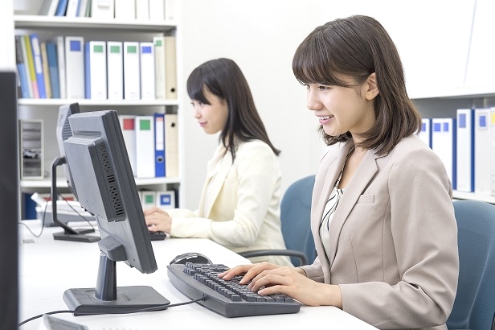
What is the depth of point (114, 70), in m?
3.328
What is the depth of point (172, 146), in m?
3.420
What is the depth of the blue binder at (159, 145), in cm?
340.6
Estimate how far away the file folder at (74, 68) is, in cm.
330.5
